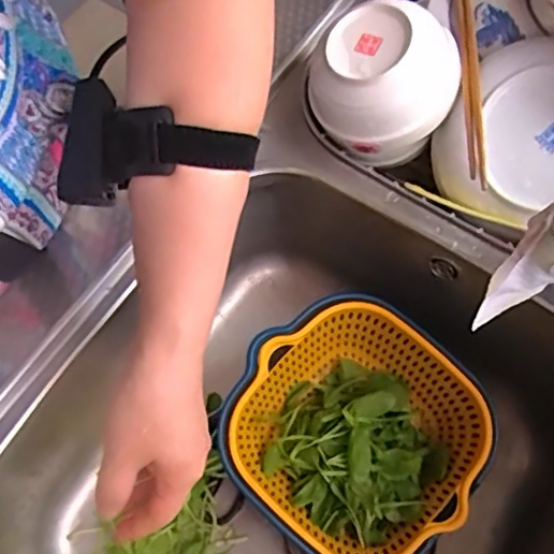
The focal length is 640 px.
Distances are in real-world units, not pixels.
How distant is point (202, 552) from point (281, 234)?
311 mm

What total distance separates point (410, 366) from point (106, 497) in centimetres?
33.2

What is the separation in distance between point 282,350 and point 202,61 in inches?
12.27

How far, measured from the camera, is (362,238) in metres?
0.59

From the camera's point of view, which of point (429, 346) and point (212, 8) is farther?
point (429, 346)

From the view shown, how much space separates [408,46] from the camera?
1.654ft

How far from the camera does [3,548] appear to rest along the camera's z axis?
0.55 metres

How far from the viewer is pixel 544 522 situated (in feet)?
1.93

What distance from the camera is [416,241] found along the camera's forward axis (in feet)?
1.79

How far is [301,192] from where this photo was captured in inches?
22.61

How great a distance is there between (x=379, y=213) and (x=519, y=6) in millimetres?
228

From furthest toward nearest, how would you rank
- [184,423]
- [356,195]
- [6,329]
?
[356,195] → [6,329] → [184,423]

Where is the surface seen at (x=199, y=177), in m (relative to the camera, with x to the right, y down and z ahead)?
(-0.042, -0.053, 0.344)

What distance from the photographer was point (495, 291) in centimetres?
26.8

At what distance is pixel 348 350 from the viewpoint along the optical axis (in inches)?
25.36

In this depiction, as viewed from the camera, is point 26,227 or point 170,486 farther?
point 26,227

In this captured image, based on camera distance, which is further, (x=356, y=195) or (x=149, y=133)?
(x=356, y=195)

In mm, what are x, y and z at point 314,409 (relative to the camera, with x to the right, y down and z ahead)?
(36, 128, 610)

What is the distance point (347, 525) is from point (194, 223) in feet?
1.16

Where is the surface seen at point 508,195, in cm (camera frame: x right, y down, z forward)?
(18.9, -6.6, 52.1)

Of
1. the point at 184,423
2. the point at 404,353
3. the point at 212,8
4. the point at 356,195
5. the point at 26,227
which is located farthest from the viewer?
the point at 404,353

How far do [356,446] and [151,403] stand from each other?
0.27 metres

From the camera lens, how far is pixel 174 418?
358 mm
